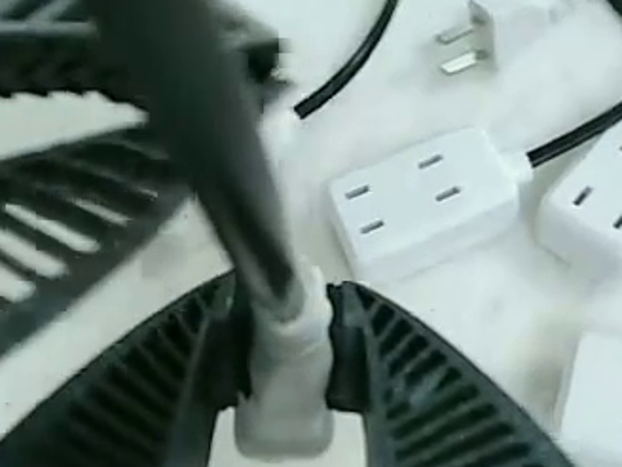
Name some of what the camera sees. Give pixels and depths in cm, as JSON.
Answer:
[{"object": "white two-prong plug", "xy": [281, 392], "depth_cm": 12.4}]

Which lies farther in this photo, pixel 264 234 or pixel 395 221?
pixel 395 221

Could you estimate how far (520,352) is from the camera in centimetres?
22.8

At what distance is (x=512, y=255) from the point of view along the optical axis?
24.2 cm

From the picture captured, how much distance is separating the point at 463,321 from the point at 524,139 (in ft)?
0.208

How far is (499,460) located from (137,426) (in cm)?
4.1

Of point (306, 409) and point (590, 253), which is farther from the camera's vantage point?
point (590, 253)

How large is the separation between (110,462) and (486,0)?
212mm

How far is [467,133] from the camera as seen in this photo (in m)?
0.239

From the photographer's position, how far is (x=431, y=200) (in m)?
0.230

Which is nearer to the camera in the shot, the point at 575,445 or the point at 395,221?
the point at 575,445

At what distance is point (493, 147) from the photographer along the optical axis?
23.8cm

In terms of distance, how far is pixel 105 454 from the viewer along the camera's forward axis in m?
0.095

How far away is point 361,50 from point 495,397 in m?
0.187

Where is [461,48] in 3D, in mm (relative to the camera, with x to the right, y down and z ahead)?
(50, -61, 280)

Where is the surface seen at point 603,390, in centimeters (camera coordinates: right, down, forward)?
(7.0, 3.7, 20.4)

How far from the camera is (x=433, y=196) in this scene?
231 millimetres

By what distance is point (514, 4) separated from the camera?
0.874ft
